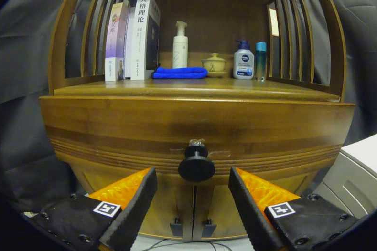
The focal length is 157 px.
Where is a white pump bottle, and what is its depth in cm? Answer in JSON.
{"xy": [180, 47], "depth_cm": 41.5}
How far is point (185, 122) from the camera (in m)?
0.175
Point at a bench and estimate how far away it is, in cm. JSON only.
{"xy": [194, 88], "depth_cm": 19.7}
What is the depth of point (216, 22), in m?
0.488
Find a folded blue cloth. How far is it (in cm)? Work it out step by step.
Position in the image: (180, 73)
Edges: (153, 73), (207, 73)
Size in pixels = 207 - 153 = 54 px
True size ≈ 13.6 cm
Distance = focal length * true size / size in pixels = 157 * 13.6 / 54 = 39.5 cm
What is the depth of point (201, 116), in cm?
17.3
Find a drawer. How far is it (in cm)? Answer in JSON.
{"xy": [194, 132], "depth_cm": 17.9}
